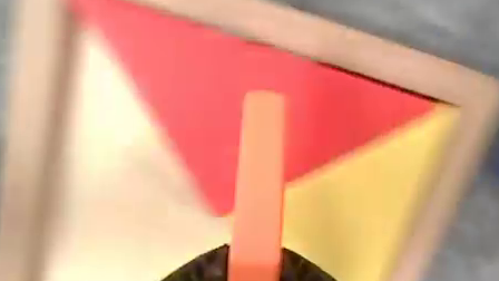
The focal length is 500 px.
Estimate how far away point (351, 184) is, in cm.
13.8
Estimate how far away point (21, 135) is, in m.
0.135
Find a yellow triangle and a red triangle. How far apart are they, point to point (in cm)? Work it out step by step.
Yellow triangle: at (350, 212), depth ≈ 14.1 cm
Red triangle: at (194, 70), depth ≈ 12.6 cm
Difference across the image ≈ 5.5 cm
Depth difference = 14.1 - 12.6 = 1.5 cm
Straight-line distance = √(difference across the image² + depth difference²) = √(5.5² + 1.5²) = 5.7 cm
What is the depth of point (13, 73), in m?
0.135
